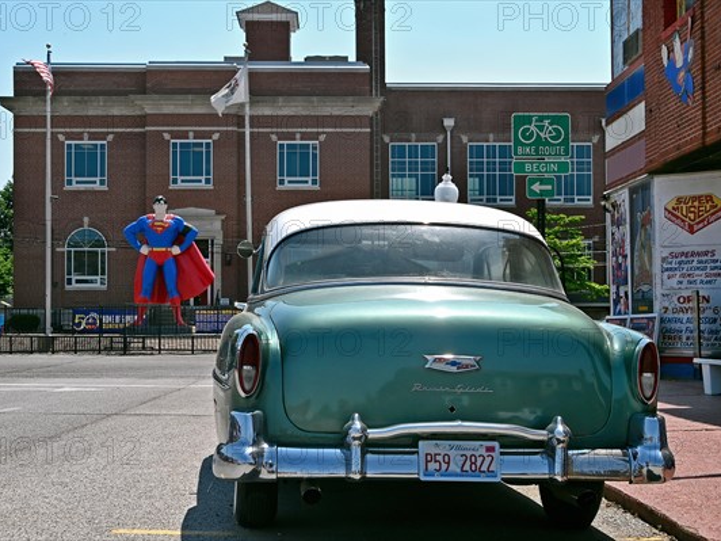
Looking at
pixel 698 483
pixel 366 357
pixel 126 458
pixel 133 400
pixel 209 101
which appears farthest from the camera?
pixel 209 101

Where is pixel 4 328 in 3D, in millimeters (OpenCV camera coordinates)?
(-15477, 2535, 40853)

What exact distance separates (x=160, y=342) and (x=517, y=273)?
82.6 feet

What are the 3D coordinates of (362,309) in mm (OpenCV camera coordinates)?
(11, 219, 5230)

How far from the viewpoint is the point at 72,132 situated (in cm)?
4479

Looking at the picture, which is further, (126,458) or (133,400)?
(133,400)

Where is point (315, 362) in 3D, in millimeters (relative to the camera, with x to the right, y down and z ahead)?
(-241, 489, 4984)

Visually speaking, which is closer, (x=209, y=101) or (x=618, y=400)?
(x=618, y=400)

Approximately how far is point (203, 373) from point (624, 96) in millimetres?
10382

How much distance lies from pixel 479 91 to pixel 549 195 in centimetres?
3877

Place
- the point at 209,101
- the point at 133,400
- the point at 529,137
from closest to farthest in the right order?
the point at 529,137
the point at 133,400
the point at 209,101

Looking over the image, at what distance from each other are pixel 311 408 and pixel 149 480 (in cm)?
299

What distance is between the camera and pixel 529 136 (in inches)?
439

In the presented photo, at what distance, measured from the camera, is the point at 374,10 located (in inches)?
1925

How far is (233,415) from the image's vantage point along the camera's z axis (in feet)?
16.2

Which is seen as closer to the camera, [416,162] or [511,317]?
[511,317]

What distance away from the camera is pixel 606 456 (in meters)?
4.96

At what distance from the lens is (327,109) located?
4472 centimetres

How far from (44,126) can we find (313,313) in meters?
43.0

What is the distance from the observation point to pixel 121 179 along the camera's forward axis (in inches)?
1772

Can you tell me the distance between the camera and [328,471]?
4.72 meters

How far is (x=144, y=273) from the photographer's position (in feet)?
98.4

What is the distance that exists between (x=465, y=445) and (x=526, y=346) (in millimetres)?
654
